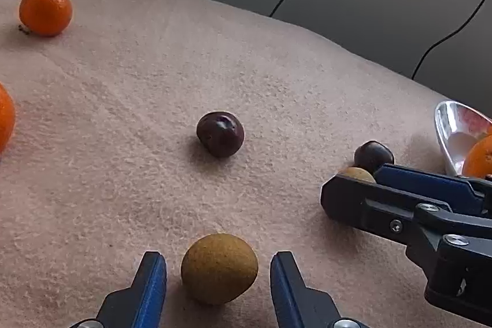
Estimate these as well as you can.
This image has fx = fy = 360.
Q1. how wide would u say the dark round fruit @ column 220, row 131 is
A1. approximately 2 cm

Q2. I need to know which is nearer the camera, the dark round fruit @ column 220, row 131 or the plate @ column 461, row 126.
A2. the dark round fruit

